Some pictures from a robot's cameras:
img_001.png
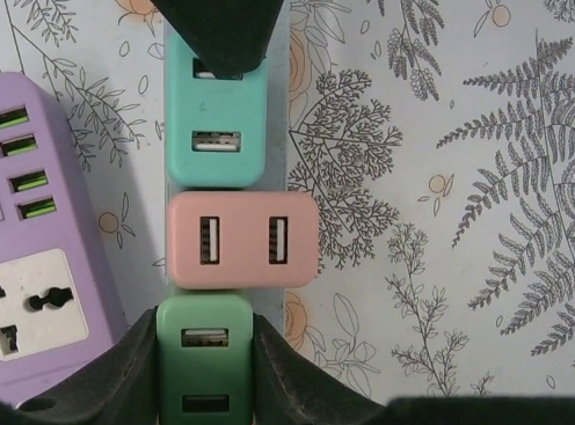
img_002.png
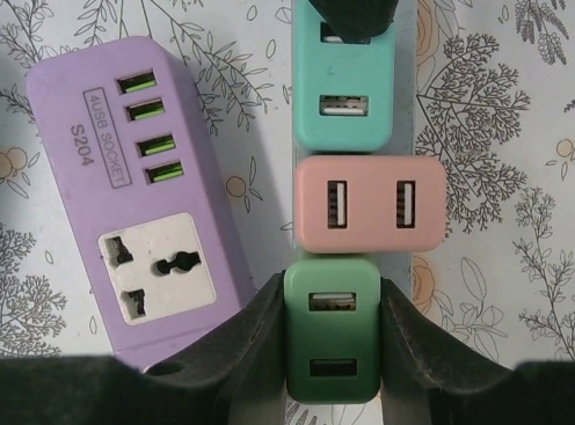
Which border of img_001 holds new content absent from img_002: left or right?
right
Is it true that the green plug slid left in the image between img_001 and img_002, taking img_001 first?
no
